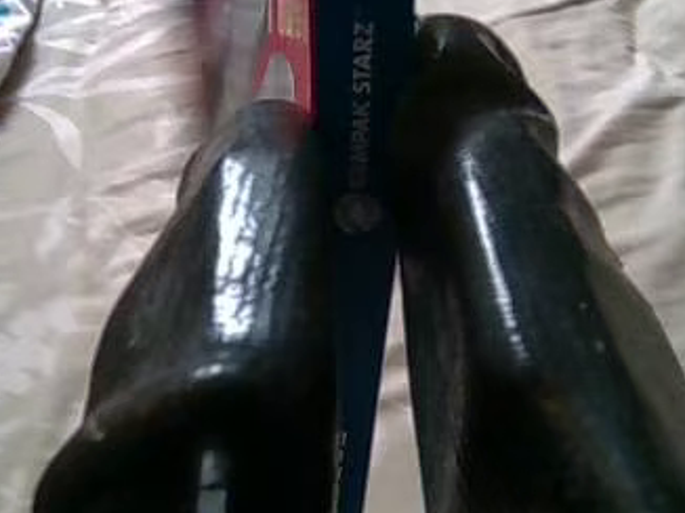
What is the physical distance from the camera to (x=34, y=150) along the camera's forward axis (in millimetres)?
652

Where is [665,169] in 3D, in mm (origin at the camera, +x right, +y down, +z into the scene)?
(193, -52, 503)

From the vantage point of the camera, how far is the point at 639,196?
1.624 ft

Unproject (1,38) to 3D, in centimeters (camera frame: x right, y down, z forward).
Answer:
(-29.1, -18.4, 69.9)

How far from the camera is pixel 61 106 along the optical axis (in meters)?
0.682

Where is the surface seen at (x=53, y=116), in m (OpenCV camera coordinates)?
(-0.236, -0.113, 0.674)

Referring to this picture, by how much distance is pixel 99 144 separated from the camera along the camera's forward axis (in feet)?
2.106

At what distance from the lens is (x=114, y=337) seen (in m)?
0.075

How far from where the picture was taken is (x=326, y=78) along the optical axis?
81 mm

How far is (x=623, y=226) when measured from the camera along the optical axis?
1.590 feet

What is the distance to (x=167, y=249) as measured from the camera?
71 mm

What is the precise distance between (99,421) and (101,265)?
509 millimetres

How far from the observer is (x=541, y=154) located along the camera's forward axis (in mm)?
75

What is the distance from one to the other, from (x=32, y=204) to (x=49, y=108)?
4.37 inches
